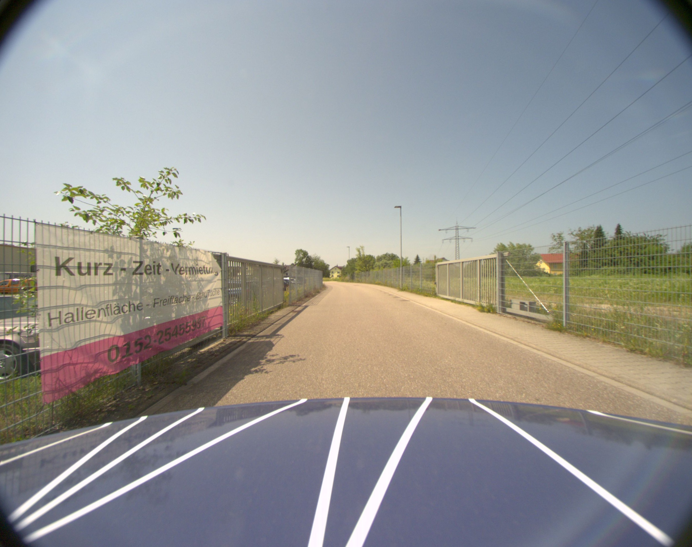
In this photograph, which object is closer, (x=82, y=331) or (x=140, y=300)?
(x=82, y=331)

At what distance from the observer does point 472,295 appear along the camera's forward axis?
408 inches

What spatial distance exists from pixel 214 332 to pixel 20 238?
11.7 ft

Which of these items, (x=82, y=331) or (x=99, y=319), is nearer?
(x=82, y=331)

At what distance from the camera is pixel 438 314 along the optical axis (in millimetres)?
9473

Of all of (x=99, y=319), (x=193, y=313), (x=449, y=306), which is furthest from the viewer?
(x=449, y=306)

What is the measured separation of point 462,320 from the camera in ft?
26.3

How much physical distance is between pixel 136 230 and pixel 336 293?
1809 cm

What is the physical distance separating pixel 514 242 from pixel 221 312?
2321 inches

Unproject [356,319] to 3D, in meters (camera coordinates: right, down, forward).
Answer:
(0.35, 1.59, 8.93)

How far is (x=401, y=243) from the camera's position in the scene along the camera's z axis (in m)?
21.9

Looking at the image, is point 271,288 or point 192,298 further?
point 271,288

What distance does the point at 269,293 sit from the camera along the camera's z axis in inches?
400

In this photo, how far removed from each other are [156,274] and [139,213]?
3.35ft

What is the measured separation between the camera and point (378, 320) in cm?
856

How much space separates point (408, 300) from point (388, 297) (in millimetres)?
2145

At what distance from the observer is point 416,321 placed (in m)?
8.25

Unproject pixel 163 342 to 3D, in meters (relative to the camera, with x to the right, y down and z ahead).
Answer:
(-2.96, 1.06, 3.91)

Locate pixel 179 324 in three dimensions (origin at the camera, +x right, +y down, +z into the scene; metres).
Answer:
(-2.97, 0.84, 4.29)

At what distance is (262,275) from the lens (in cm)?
945

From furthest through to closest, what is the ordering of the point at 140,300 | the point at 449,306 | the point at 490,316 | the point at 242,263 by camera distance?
the point at 449,306 > the point at 490,316 > the point at 242,263 > the point at 140,300

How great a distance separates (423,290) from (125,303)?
51.3 feet

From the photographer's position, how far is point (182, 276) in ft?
14.3
